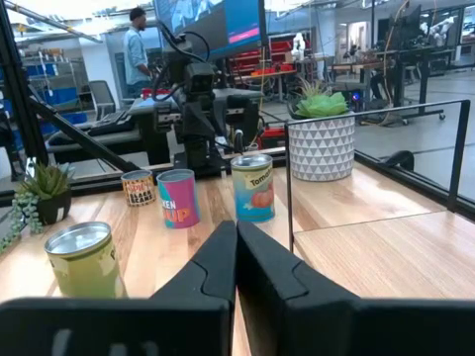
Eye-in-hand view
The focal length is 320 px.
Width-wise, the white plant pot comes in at 125 millimetres.
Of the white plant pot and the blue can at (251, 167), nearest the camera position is the blue can.
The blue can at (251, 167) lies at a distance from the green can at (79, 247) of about 280 millimetres.
